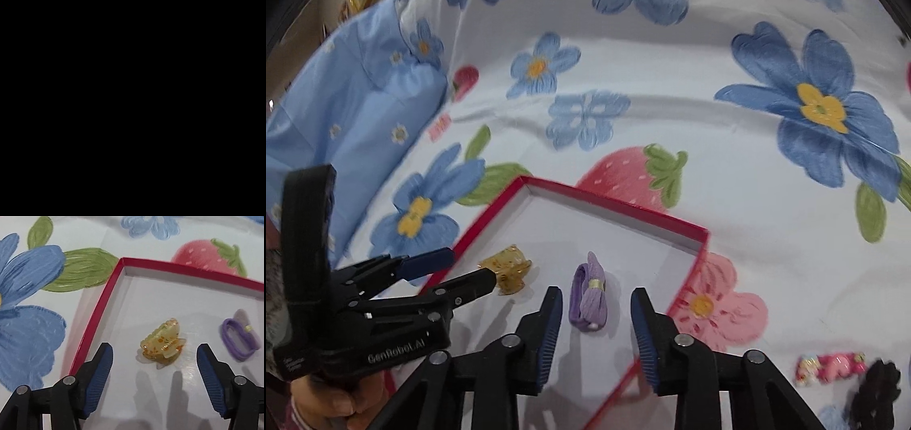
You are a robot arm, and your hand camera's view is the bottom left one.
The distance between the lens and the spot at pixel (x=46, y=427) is 130 millimetres.
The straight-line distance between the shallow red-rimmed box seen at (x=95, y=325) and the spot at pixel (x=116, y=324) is 23 millimetres.
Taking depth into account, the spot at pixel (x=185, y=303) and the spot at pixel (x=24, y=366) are 193 millimetres apart.
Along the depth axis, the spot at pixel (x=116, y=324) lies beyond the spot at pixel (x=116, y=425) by 45 millimetres.
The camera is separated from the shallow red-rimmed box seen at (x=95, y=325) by 169 millimetres.
